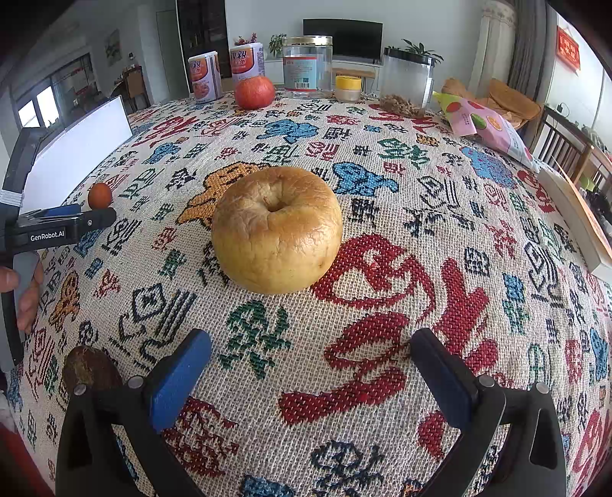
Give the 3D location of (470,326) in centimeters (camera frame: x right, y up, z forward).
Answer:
(9.4, -3.7, 11.1)

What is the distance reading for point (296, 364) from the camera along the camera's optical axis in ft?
0.34

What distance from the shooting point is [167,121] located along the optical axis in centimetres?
34.0

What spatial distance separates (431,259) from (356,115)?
26.8 cm

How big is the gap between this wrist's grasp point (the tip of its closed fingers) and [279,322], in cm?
2.2

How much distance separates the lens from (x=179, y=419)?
0.274ft

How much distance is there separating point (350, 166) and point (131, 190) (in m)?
0.24

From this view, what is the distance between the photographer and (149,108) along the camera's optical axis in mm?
481

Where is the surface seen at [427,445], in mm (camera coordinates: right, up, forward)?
(56, -86, 76)

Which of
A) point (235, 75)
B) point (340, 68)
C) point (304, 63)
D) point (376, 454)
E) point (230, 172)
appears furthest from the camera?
point (340, 68)

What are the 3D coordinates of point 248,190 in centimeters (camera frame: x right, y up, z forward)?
(-2.9, 3.4, 10.6)

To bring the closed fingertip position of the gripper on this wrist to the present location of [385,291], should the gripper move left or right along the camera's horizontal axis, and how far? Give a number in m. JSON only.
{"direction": "right", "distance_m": 0.041}

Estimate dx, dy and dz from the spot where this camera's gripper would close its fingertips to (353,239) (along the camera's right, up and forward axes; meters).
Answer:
(0.027, 0.052, 0.021)

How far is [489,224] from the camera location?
157 mm

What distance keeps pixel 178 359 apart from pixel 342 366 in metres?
0.07

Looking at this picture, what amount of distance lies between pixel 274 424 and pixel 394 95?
439 mm

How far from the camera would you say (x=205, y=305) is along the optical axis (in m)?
0.12

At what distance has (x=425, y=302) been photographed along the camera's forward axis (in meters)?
0.12

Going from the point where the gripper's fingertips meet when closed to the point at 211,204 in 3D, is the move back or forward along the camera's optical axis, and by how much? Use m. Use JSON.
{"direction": "forward", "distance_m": 0.041}

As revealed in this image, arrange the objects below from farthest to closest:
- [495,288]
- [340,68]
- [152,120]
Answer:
[340,68] → [152,120] → [495,288]

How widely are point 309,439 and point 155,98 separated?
4777mm

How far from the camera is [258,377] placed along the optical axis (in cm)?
10.0

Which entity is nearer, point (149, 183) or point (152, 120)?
point (149, 183)

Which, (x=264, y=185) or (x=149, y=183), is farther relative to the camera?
(x=149, y=183)

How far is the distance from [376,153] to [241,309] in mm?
197

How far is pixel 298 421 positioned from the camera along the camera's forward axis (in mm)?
88

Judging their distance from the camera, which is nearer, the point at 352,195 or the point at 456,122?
the point at 352,195
